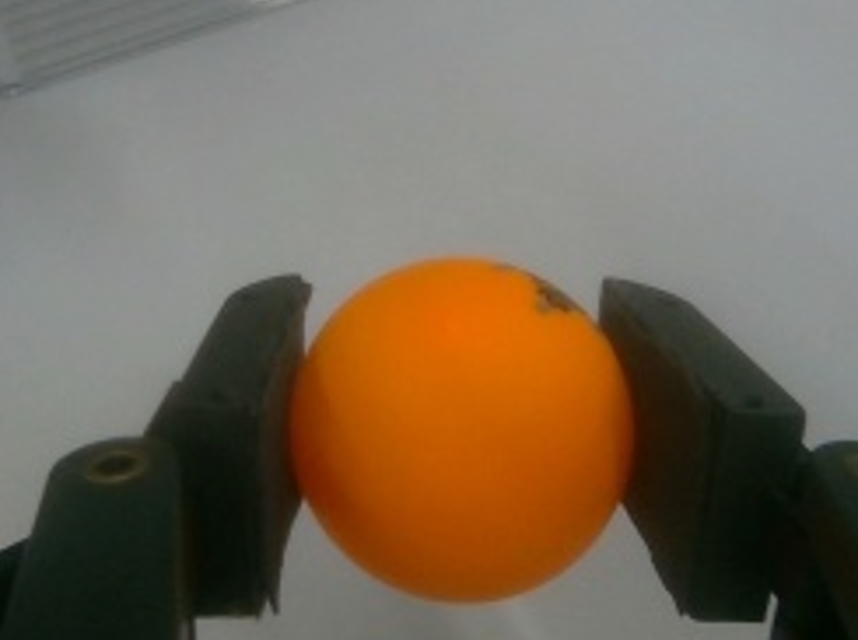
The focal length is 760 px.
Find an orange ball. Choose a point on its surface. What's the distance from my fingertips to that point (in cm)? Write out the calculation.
Where the fingertips would meet: at (440, 327), depth ≈ 11.2 cm
Orange ball: at (460, 421), depth ≈ 7.4 cm
Forward = object depth − fingertip depth = 7.4 − 11.2 = -3.8 cm
Right of the fingertips ≈ -0.1 cm
Down from the fingertips ≈ 0.7 cm
Straight-line distance = √(forward² + right² + down²) = √((-3.8)² + (-0.1)² + 0.7²) = 3.9 cm
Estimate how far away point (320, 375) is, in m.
0.08
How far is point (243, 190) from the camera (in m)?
0.22
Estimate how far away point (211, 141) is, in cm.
23.1
